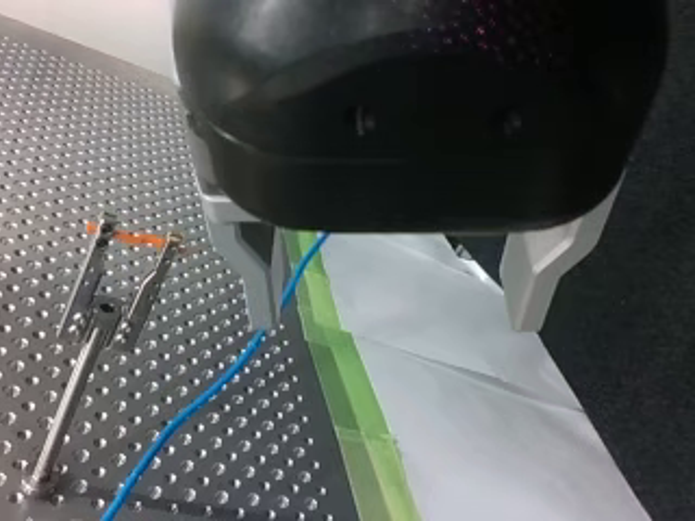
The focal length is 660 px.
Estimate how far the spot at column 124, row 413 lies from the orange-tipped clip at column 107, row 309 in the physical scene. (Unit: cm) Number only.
14.2

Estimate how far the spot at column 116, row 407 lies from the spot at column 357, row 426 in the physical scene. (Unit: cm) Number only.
17.7

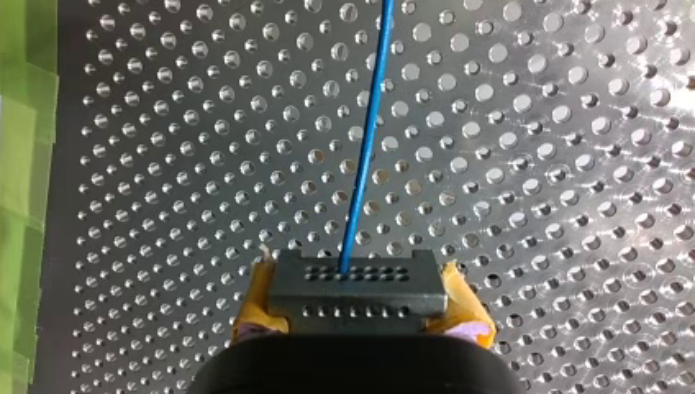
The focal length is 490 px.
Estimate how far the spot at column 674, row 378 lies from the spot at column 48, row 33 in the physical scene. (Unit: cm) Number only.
42.5

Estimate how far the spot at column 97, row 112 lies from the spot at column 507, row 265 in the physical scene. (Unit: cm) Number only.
26.8

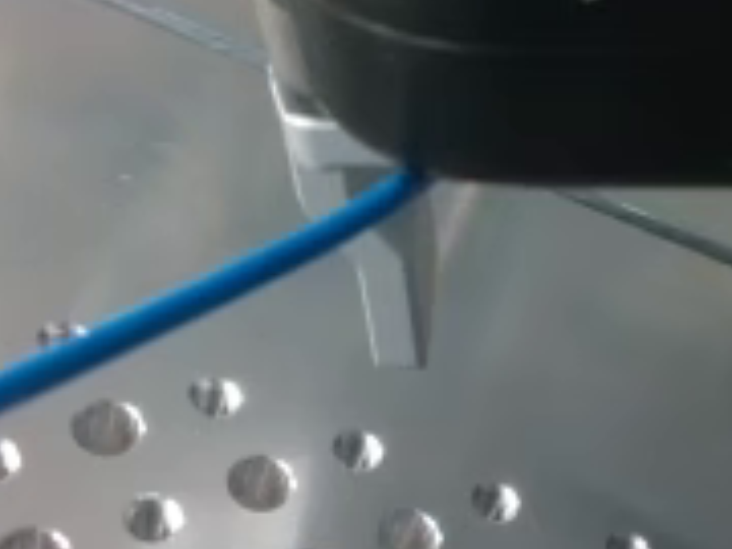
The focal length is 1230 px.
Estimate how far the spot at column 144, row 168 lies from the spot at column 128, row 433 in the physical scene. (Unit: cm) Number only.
4.8

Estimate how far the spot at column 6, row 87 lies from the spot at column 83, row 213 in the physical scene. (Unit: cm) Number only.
2.7

